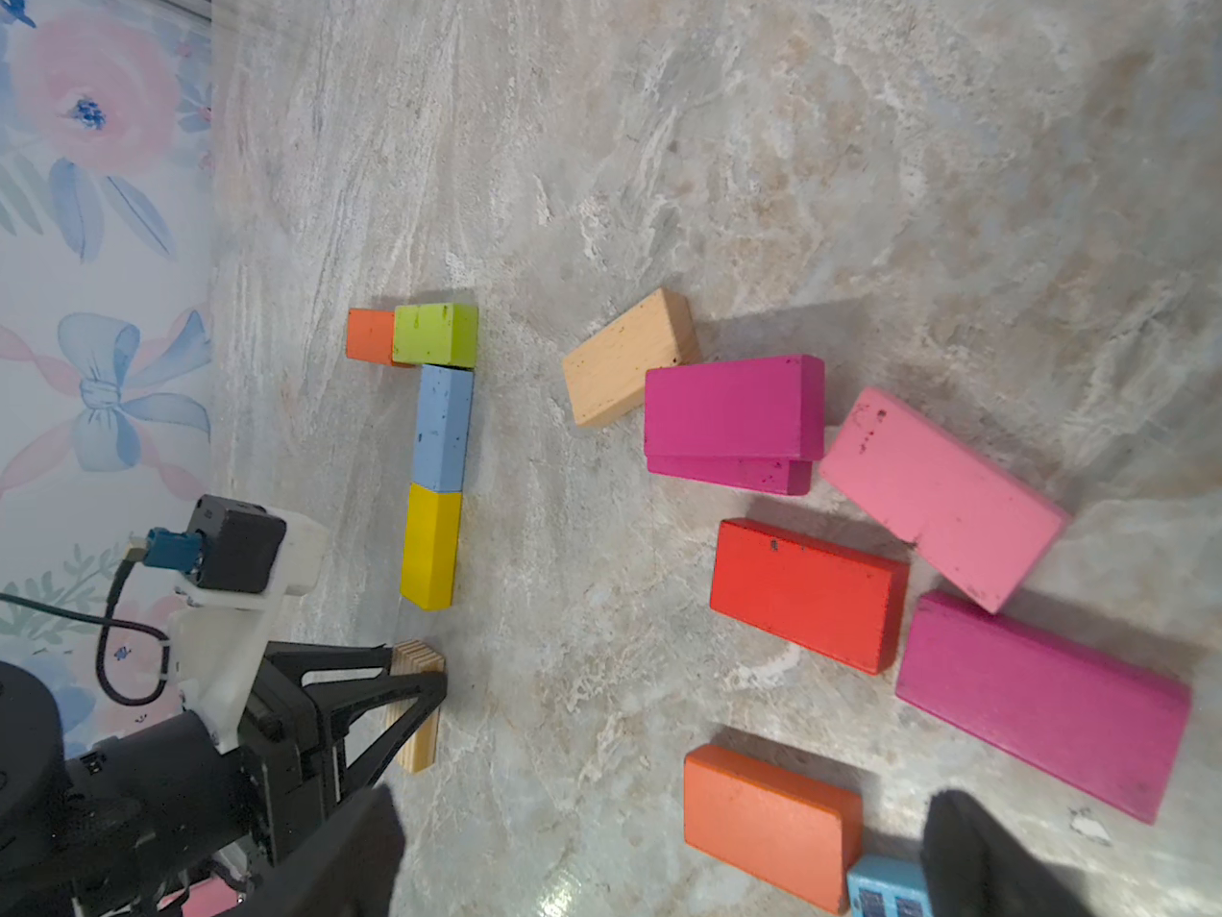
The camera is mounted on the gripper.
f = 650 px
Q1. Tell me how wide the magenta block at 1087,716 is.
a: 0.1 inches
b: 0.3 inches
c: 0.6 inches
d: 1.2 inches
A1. d

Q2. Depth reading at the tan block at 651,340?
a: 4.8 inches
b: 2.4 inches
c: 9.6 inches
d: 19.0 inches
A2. c

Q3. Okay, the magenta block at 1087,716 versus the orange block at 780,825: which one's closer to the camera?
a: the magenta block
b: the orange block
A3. a

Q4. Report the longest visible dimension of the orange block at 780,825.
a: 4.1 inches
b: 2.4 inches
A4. b

